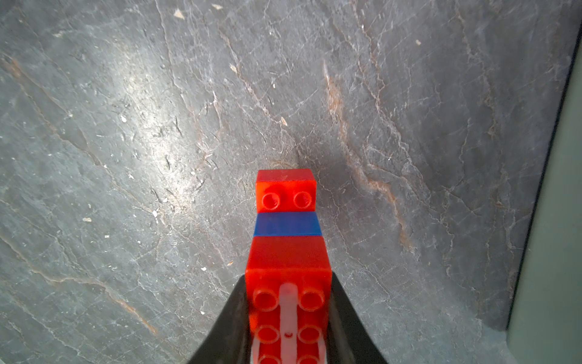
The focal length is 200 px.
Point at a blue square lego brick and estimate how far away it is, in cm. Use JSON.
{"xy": [275, 224], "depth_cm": 9.6}
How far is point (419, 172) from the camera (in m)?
0.17
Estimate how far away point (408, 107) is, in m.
0.15
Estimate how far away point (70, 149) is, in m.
0.15
